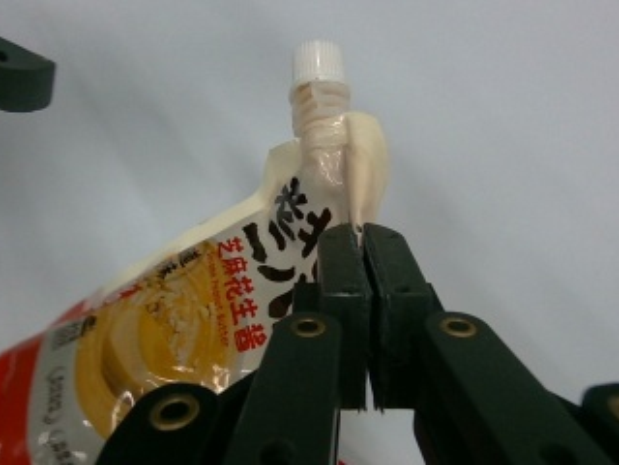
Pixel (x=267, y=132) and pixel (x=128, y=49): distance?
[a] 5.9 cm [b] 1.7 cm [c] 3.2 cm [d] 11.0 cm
[d]

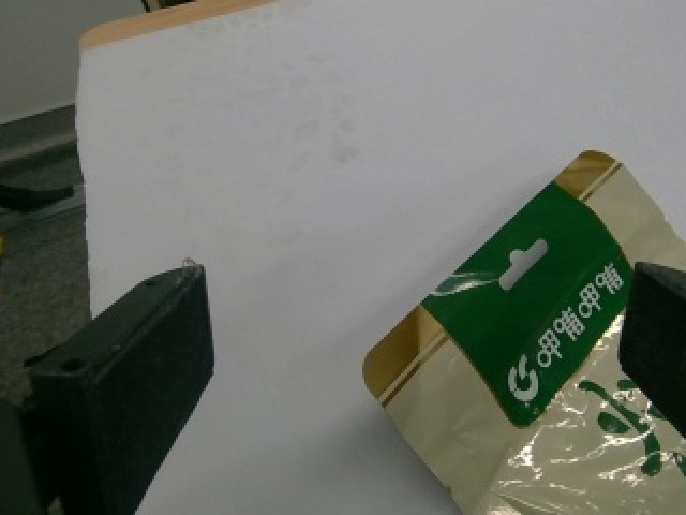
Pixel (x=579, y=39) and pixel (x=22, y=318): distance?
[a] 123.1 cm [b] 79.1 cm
[a]

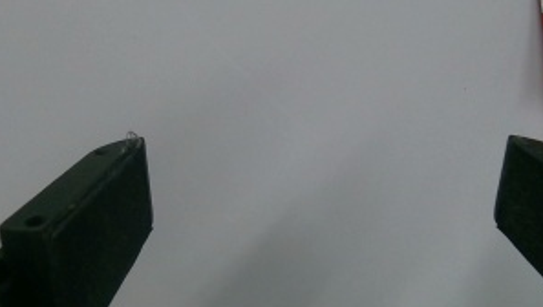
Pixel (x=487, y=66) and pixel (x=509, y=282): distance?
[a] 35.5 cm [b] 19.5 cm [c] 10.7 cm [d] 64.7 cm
[c]

